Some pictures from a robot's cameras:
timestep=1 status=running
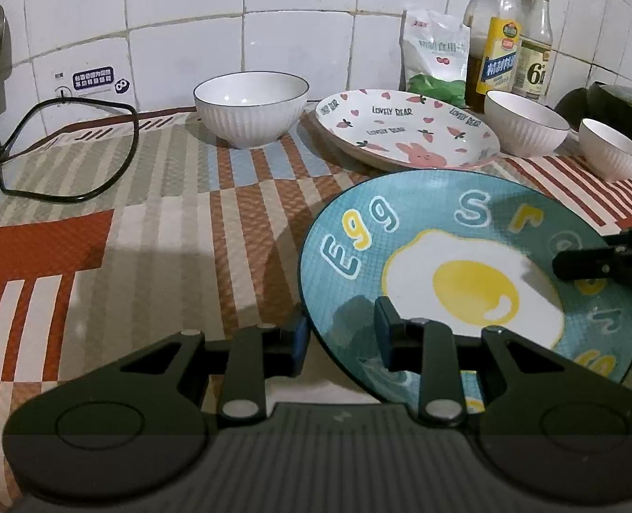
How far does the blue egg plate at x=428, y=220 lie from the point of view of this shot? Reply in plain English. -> It's 22.7 cm away.
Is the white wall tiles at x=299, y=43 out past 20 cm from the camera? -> Yes.
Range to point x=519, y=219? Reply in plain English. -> It's 21.3 cm away.
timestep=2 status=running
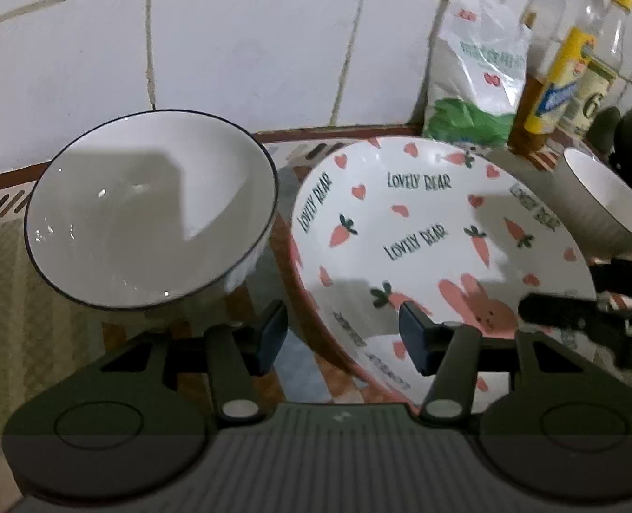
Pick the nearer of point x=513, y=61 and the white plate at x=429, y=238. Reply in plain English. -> The white plate at x=429, y=238 is nearer.
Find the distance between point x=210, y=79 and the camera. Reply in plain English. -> I'd say 21.8 cm.
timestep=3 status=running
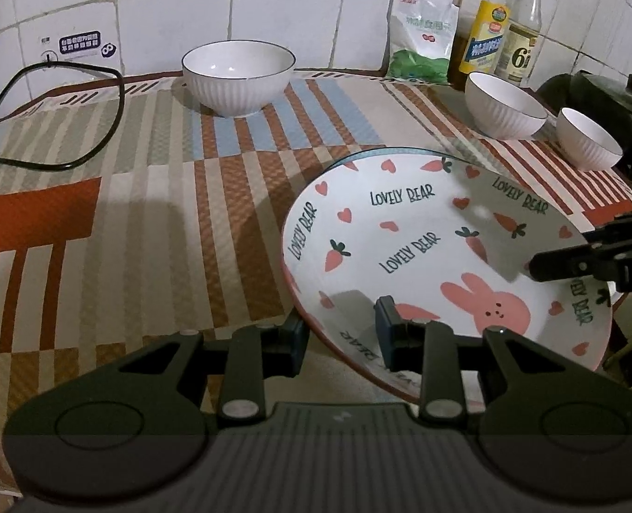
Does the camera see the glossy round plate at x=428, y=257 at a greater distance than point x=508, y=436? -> Yes.
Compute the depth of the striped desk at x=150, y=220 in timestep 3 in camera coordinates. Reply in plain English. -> The camera is 23.9 cm from the striped desk at x=150, y=220 in timestep 3.
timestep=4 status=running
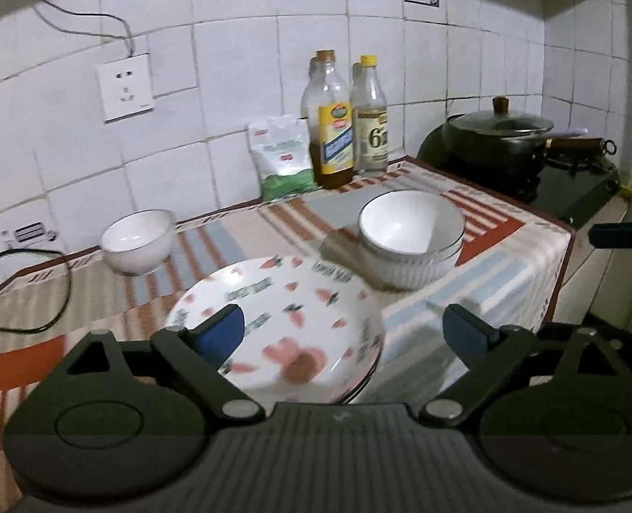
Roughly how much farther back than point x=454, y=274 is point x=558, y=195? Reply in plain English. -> It's 26.0 cm deeper.
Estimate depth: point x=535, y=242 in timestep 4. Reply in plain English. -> Its depth is about 43.9 cm.
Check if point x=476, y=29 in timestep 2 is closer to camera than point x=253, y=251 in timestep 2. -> No.
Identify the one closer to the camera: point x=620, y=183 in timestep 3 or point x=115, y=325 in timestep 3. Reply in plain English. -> Point x=115, y=325 in timestep 3 is closest.
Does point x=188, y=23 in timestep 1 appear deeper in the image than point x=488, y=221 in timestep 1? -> Yes.
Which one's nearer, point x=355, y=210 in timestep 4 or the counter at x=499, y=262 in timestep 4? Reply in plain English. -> That would be the counter at x=499, y=262 in timestep 4.
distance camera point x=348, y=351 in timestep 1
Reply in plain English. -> About 14.1 cm.
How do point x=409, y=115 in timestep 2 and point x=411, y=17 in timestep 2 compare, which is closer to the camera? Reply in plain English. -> Point x=411, y=17 in timestep 2 is in front.
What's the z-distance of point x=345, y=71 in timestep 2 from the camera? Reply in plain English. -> Point x=345, y=71 in timestep 2 sits about 25.3 cm away.
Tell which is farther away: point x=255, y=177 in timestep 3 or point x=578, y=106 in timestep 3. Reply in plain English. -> Point x=578, y=106 in timestep 3 sits farther back.
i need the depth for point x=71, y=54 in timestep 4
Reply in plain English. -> It's roughly 36.1 cm from the lens.
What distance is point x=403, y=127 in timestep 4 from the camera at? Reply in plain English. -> It's about 75.8 cm away.
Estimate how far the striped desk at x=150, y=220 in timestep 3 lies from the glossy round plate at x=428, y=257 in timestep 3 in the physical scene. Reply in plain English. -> About 20.0 cm, straight-line.
